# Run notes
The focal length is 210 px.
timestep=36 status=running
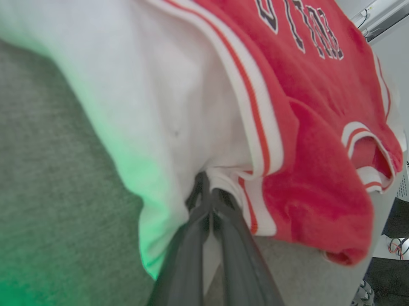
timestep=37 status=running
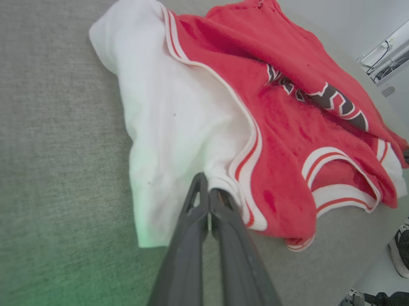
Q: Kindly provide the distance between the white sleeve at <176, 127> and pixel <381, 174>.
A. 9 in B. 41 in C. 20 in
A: A
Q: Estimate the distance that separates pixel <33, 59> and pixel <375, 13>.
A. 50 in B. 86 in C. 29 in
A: A
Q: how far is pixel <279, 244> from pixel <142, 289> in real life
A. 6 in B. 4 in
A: B
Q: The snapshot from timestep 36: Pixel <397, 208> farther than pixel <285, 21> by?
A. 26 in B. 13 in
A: A
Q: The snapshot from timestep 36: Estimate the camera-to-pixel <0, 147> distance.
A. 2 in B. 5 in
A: A
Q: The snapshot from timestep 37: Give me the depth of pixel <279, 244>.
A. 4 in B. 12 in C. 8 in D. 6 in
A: D
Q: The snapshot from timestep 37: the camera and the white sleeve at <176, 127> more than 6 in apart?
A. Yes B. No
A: B
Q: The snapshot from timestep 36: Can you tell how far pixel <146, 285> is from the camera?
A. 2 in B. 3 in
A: B
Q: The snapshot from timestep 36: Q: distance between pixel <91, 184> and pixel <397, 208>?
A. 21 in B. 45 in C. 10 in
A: B
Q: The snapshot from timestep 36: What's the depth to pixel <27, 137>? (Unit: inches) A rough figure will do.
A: 2 in.
